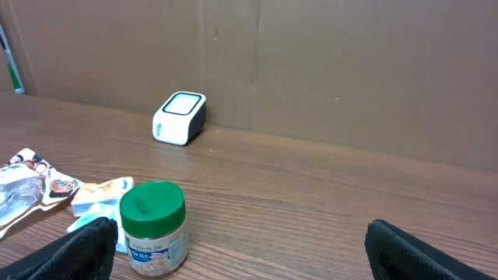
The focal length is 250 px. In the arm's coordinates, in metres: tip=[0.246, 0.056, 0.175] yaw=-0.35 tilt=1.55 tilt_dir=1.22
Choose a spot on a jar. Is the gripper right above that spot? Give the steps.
Jar: at (152, 202)
Going straight down, the gripper lands: below the picture
Offset right in the picture: about -0.091 m
Offset up in the picture: about 0.135 m
Picture right, in the arm's axes = (cos(yaw), sin(yaw)) = (cos(-0.35), sin(-0.35)) = (0.939, -0.343)
Picture up, in the arm's axes = (-sin(yaw), cos(yaw)) = (0.343, 0.939)
Move = offset right * picture right + offset up * picture up = -0.091 * (0.939, -0.343) + 0.135 * (0.343, 0.939) = (-0.039, 0.158) m
Target = tip + move = (0.246, 0.056) + (-0.039, 0.158) = (0.207, 0.214) m
Distance to move = sqrt((-0.039)^2 + 0.158^2) = 0.163 m
Lined up (within 0.02 m)? 0.163 >= 0.02, so no
